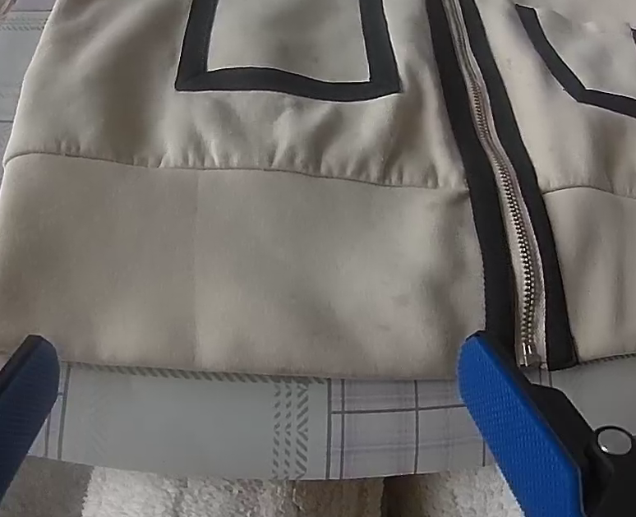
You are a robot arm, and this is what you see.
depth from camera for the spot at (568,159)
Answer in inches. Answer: 10.0
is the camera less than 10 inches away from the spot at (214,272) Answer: Yes.
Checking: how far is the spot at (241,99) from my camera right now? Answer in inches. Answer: 9.4
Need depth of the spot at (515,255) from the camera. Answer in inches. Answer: 8.5
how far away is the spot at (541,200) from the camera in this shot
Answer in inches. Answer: 9.3
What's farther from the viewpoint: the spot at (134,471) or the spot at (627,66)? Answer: spot at (627,66)
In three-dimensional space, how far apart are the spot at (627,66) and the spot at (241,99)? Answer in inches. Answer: 11.2
